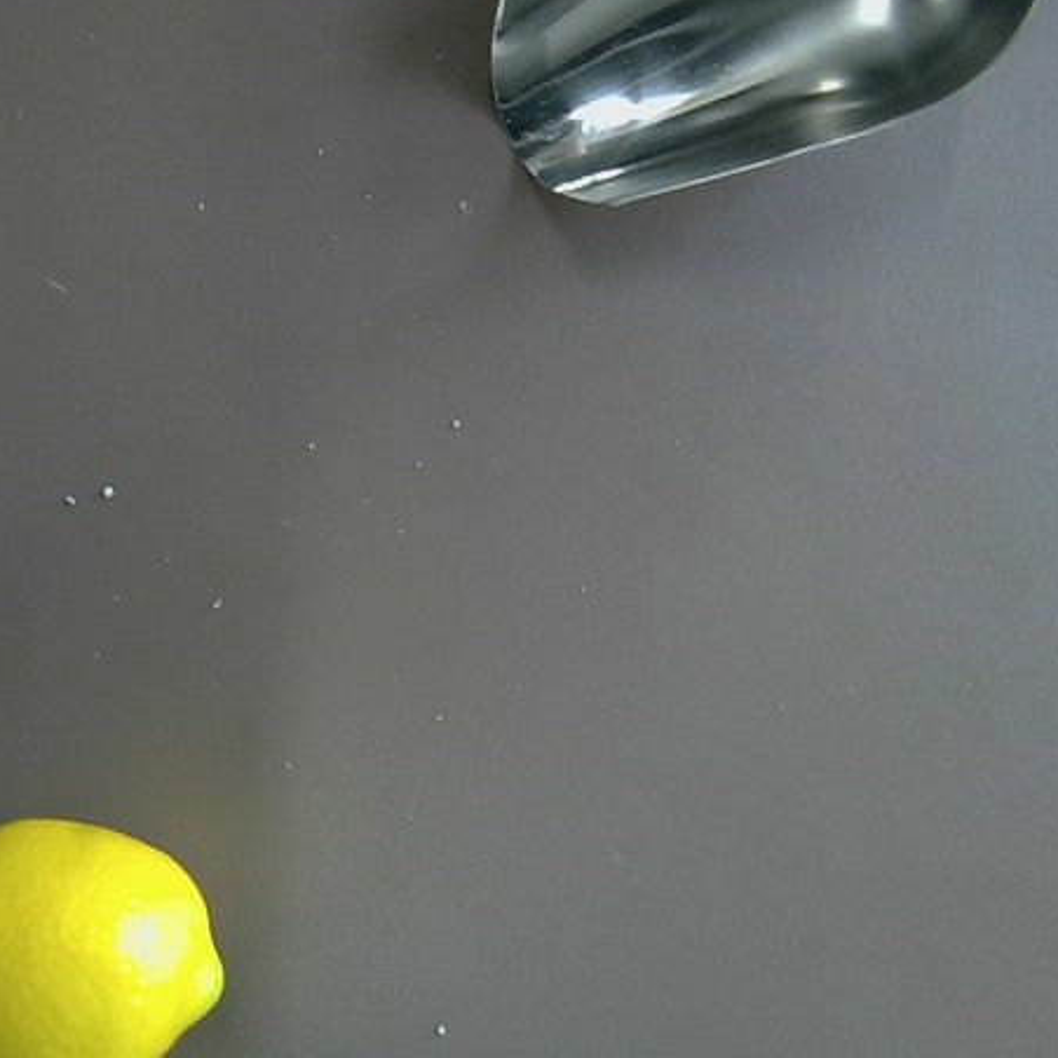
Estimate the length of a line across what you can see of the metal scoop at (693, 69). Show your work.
Actual size ≈ 13.4 cm
Edge pixels: (491, 69), (986, 69)
Apparent size = 986 - 491 = 495 px
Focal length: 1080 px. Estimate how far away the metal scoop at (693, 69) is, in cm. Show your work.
Depth = focal length * actual size / apparent size = 1080 * 13.4 / 495 = 29.2 cm
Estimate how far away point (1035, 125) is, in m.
0.33
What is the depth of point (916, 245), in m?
0.33
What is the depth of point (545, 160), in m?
0.32
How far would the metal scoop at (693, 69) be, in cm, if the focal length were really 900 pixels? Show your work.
Depth = focal length * actual size / apparent size = 900 * 13.4 / 495 = 24.4 cm
